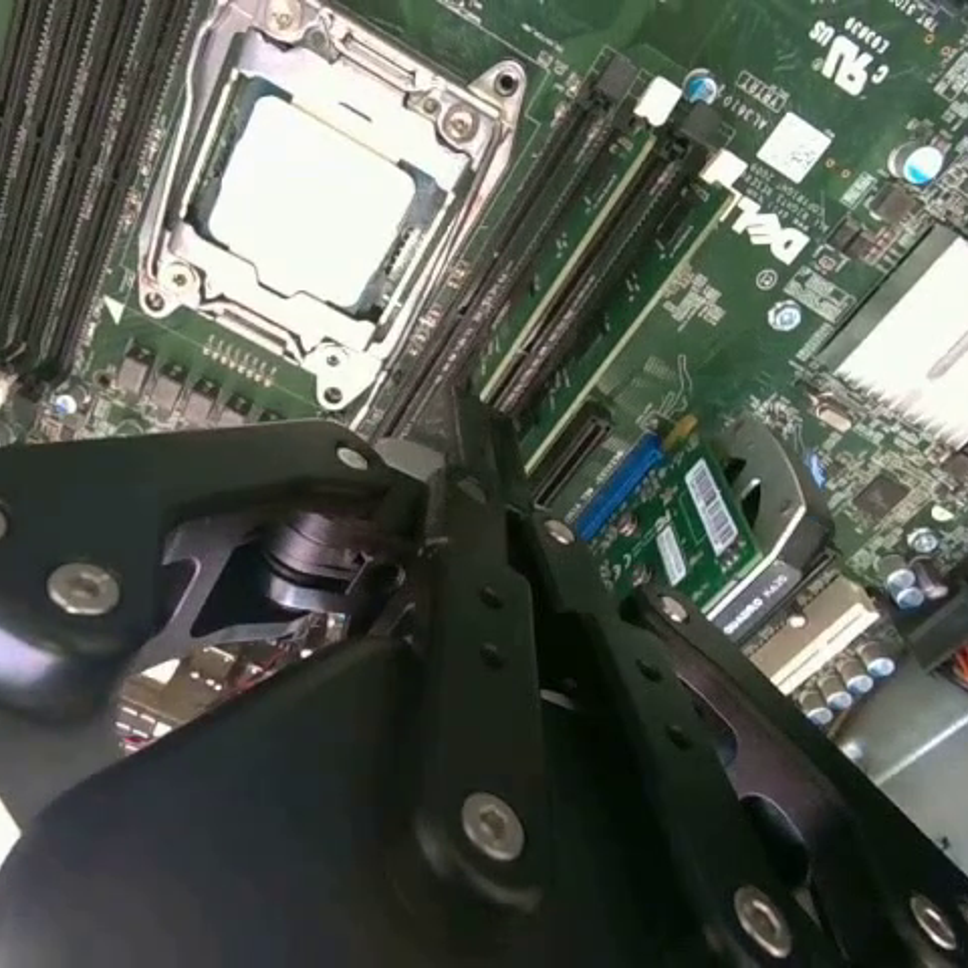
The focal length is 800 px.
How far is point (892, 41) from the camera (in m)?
0.174
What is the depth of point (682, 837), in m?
0.072
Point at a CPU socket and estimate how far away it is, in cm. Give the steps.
Pixel: (331, 170)
Opposite edges: (163, 158), (459, 247)
Span in the image = sqrt((459 - 163)**2 + (247 - 158)**2) = 309 px
True span ~ 7.7 cm
Depth = focal length * true span / span in the image = 800 * 7.7 / 309 = 19.9 cm
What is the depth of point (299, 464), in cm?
11.1
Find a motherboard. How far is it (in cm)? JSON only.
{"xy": [735, 243], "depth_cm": 20.0}
